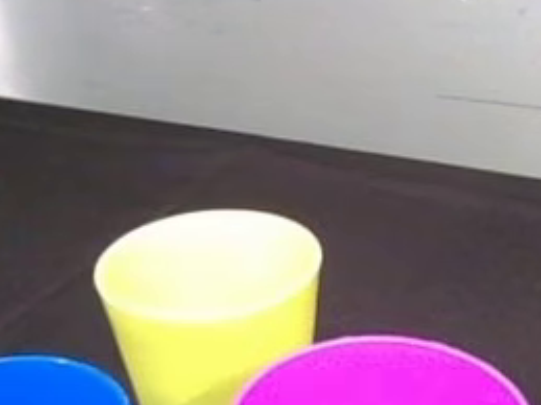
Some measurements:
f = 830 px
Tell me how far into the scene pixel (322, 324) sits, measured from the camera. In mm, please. 347
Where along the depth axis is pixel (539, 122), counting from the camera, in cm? 71.9
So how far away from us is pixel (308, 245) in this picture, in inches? 9.4
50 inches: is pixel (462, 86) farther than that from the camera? No
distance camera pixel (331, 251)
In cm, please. 40.6
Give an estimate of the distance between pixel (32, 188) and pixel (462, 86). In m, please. 0.407
